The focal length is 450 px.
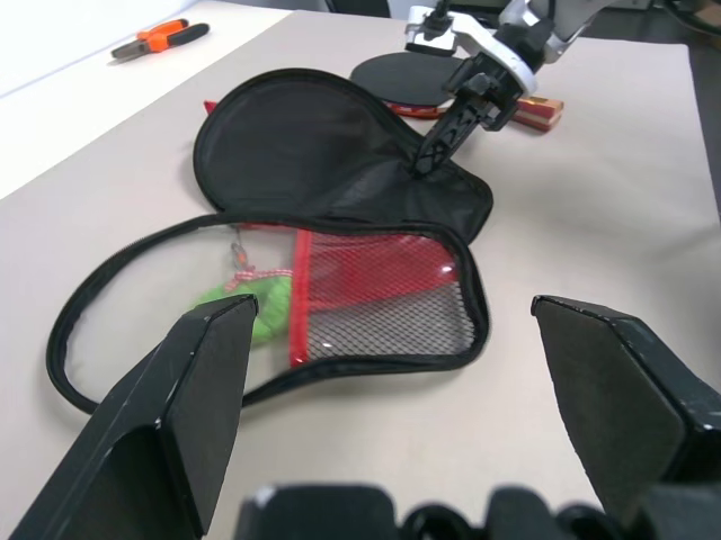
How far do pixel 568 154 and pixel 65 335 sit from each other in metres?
0.41

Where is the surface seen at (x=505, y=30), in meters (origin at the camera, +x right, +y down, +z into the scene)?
(0.107, -0.179, 0.324)

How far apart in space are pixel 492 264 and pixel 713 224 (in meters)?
0.17

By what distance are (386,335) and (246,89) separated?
0.897 feet

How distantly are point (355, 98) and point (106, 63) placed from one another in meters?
0.43

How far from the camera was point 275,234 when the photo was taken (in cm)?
32.8

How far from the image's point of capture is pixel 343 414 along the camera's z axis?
0.23 m

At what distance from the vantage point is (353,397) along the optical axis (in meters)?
0.24

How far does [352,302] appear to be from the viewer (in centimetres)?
27.7

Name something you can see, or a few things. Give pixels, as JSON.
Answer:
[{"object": "mesh pocket", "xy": [379, 297]}, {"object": "table tennis paddle", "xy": [416, 77]}]

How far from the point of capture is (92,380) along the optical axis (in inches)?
9.91

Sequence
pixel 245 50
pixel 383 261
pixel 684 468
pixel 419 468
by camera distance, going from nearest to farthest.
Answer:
pixel 684 468 < pixel 419 468 < pixel 383 261 < pixel 245 50

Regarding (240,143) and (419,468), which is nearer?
(419,468)

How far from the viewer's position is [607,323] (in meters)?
0.08

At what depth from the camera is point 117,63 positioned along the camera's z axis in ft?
2.00

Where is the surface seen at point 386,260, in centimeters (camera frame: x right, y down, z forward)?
(1.8, -0.8, 29.4)

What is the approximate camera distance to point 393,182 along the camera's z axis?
0.37 metres

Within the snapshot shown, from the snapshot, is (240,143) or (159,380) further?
(240,143)
